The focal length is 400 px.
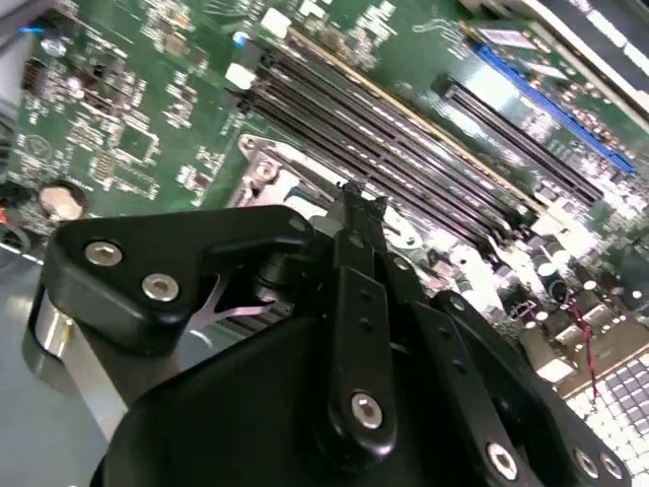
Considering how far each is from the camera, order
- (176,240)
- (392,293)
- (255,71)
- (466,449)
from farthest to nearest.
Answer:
(255,71) > (392,293) > (176,240) > (466,449)

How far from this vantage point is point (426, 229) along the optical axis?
0.20 meters

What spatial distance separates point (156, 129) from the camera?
0.599 ft

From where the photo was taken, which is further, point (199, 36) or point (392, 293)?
point (199, 36)

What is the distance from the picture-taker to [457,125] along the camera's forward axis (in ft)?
0.57

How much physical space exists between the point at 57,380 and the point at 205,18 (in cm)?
14.0

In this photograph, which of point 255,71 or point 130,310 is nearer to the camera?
point 130,310

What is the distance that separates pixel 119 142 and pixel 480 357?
6.96 inches

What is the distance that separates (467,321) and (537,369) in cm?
14.1

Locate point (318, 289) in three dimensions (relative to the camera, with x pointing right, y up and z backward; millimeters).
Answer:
(-1, -12, -105)

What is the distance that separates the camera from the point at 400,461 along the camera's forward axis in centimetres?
6.5

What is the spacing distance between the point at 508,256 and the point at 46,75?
223 millimetres

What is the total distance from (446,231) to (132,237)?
157mm

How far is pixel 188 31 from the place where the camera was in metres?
0.16

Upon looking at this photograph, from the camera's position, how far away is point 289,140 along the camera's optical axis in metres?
0.18

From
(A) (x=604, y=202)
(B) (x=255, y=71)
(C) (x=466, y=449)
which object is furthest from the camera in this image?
(A) (x=604, y=202)

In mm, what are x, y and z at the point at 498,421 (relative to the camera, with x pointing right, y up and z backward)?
(32, -33, -72)

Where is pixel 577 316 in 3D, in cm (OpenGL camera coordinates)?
(12.7, -3.7, -19.9)

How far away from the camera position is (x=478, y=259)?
8.36 inches

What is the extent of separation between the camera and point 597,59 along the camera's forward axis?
97 mm

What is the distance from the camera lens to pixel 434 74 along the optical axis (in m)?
0.16

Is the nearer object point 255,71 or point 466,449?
point 466,449

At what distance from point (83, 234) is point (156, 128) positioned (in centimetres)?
12.3
